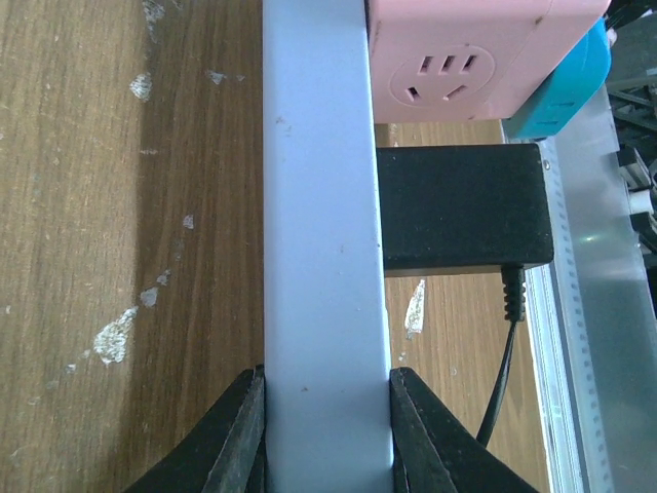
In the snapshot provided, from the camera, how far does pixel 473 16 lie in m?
0.102

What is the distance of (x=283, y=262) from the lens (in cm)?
9.0

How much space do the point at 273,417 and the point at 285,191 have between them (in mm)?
49

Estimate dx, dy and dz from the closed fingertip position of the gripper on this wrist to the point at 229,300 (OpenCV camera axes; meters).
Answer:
(-0.029, -0.020, 0.020)

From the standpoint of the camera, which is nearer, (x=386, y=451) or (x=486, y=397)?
(x=386, y=451)

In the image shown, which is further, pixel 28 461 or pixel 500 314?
pixel 500 314

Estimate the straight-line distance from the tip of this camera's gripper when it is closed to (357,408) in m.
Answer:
0.011

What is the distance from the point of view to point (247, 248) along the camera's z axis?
0.403ft

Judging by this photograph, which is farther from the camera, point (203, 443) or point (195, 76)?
point (195, 76)

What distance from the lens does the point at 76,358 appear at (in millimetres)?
86

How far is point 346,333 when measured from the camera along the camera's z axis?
8.8cm

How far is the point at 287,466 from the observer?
0.269 ft

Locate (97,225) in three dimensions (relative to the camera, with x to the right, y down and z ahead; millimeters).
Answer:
(-54, -6, 94)

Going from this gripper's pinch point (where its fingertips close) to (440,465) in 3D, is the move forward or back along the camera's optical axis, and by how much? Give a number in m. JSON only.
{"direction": "back", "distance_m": 0.037}

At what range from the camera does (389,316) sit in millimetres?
166

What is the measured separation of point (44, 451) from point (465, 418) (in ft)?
0.567

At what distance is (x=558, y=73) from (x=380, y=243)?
0.288 feet

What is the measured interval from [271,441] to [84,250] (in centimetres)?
6.0

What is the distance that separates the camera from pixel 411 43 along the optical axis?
110 millimetres

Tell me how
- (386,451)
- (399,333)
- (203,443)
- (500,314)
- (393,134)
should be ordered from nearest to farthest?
(203,443) → (386,451) → (399,333) → (393,134) → (500,314)

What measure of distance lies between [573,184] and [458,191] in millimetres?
366

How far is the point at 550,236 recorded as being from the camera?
0.380 feet

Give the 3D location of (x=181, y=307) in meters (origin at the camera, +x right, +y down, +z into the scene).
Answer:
(-0.038, 0.015, 0.105)

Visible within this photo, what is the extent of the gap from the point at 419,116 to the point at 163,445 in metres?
0.130

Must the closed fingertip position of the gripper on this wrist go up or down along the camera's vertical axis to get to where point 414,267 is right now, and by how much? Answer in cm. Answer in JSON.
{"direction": "up", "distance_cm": 3.0}

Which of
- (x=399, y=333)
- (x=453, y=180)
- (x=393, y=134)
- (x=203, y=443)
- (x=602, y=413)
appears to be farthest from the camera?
(x=602, y=413)

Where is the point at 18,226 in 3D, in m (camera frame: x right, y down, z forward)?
(-0.065, -0.005, 0.083)
